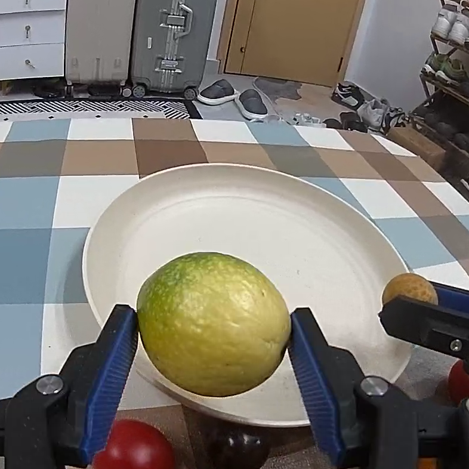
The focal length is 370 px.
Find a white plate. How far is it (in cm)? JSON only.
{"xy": [256, 213], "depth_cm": 27.2}
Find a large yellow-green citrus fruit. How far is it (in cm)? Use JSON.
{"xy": [214, 323], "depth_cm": 9.8}
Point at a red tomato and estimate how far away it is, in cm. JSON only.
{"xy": [132, 456], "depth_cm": 10.8}
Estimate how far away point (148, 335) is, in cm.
10.8
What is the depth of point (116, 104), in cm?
150.5
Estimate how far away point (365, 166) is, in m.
0.388
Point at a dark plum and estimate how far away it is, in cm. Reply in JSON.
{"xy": [238, 449], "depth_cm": 12.3}
